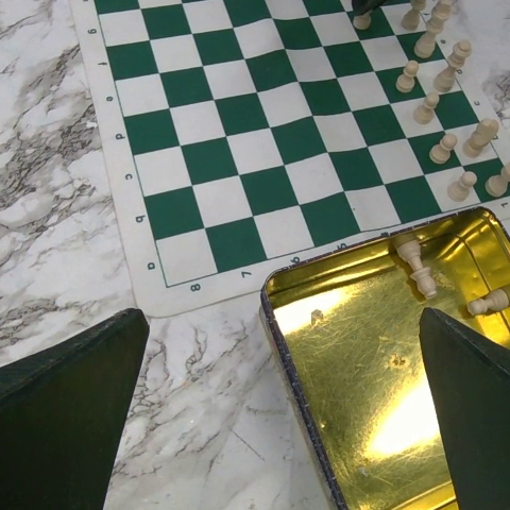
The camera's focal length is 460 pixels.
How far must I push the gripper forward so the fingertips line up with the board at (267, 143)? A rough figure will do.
230 millimeters.
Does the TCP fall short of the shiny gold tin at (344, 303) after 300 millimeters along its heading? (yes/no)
No.
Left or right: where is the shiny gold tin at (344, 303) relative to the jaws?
Right.
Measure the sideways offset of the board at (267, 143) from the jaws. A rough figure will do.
Left 20 millimeters.
